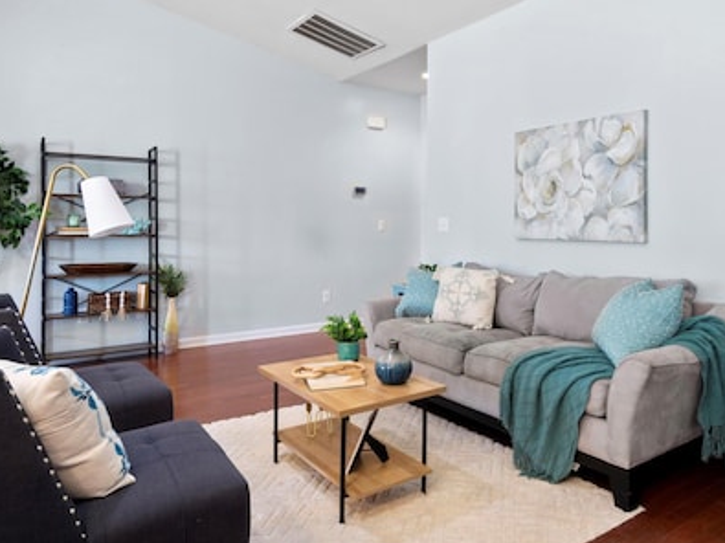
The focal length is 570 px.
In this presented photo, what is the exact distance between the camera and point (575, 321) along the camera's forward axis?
10.3 ft

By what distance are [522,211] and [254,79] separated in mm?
3160

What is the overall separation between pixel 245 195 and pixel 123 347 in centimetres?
173

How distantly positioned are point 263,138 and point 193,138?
2.20 feet

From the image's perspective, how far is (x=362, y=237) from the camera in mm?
6450

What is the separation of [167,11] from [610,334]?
187 inches

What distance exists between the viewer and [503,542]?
6.90 ft

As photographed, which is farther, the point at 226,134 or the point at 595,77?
the point at 226,134

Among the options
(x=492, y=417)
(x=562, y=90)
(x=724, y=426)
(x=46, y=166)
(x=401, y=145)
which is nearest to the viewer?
(x=724, y=426)

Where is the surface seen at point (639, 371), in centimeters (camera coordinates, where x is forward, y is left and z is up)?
(221, -113, -40)

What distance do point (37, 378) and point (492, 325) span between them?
2718 millimetres

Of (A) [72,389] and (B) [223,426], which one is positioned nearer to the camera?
(A) [72,389]

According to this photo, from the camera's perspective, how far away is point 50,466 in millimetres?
1500

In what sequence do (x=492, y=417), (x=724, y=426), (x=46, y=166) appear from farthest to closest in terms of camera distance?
(x=46, y=166) → (x=492, y=417) → (x=724, y=426)

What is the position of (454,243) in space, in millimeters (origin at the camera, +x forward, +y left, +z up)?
(4692, -785, 245)

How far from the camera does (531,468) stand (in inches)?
102

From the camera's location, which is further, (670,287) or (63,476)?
(670,287)

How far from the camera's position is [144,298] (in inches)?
204

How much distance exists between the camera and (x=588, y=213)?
3.45 meters

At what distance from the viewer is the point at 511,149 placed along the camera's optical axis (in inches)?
160

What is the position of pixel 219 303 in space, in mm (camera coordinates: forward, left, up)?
(5694, 1342, -291)

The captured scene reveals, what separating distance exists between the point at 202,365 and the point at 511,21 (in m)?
3.65

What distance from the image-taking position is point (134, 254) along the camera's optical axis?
17.4 ft
